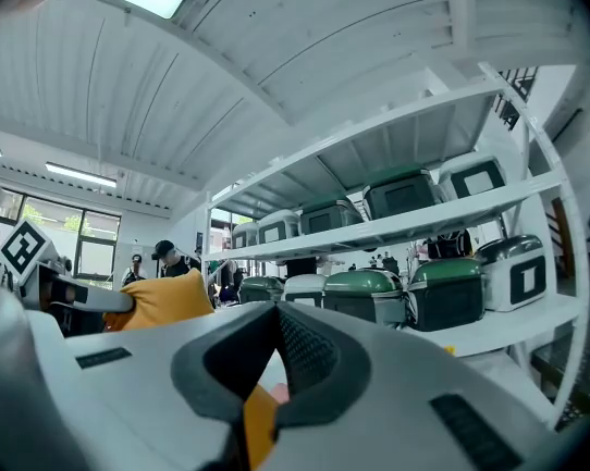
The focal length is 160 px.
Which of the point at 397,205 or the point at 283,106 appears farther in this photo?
the point at 283,106

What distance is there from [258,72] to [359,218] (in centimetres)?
143.5

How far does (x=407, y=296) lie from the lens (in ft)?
1.90

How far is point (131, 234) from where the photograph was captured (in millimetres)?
2623

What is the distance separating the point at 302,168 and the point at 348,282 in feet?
2.10

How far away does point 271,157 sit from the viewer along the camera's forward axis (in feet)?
5.64

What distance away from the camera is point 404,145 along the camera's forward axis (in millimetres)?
701

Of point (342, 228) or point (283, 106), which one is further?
point (283, 106)

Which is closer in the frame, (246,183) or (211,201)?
(246,183)

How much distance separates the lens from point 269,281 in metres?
1.05

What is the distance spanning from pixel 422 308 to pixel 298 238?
55.0cm

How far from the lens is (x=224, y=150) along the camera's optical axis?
1.89 metres

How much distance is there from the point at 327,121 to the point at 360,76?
541mm

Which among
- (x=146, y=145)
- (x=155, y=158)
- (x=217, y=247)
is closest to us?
(x=146, y=145)

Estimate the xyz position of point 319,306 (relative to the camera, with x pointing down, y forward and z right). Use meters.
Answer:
(0.363, 0.815, 0.128)

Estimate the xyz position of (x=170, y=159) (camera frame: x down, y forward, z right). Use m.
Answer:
(-1.083, 1.822, -1.790)

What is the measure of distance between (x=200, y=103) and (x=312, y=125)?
1.15m

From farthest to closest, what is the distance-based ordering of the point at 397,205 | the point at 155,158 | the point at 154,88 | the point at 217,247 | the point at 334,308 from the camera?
the point at 217,247 > the point at 155,158 > the point at 154,88 > the point at 334,308 > the point at 397,205

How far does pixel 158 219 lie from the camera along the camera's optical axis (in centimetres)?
317.5

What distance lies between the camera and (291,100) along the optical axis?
130.4 cm

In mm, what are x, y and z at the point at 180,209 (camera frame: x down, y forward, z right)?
(-553, 3121, -2562)

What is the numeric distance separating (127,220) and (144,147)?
7.338 ft

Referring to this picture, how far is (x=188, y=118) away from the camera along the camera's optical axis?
1.27m
